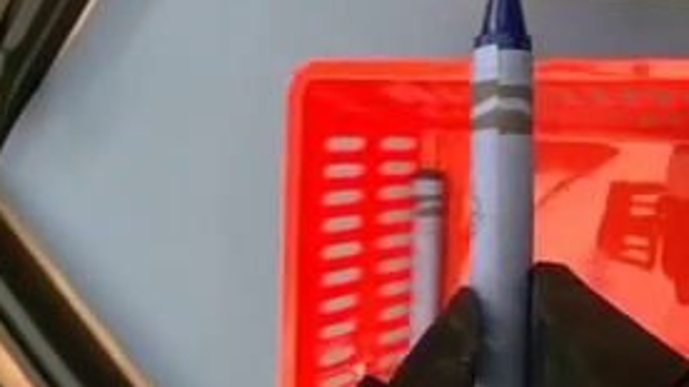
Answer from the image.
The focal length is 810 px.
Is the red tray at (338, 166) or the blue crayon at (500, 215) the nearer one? the blue crayon
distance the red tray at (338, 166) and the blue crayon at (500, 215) 11.1 cm
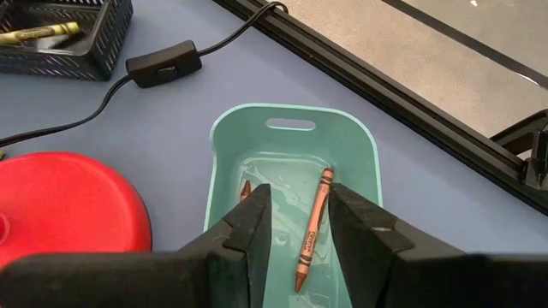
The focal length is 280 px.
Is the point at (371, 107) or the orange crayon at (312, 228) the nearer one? the orange crayon at (312, 228)
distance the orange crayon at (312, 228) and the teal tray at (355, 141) 7.0 cm
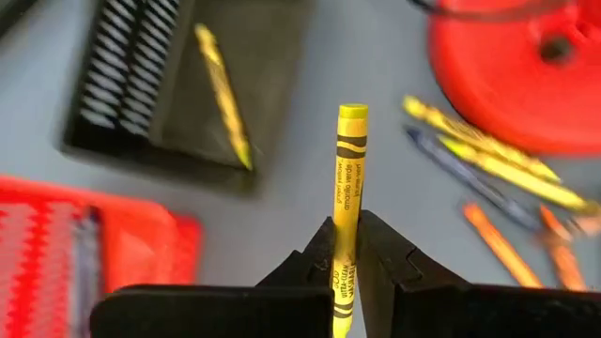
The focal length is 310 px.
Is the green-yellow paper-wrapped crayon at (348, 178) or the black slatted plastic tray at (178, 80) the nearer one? the green-yellow paper-wrapped crayon
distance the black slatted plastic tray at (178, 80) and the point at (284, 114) 7.5 cm
